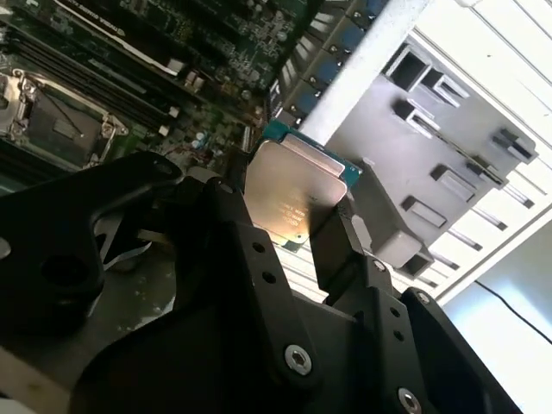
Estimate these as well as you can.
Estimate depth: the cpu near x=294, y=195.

14.6 cm

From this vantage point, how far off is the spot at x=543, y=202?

41.6 cm

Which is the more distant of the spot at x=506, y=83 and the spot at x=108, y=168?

The spot at x=506, y=83

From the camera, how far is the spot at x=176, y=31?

28.3 cm

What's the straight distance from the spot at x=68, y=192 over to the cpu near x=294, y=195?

8.8 cm

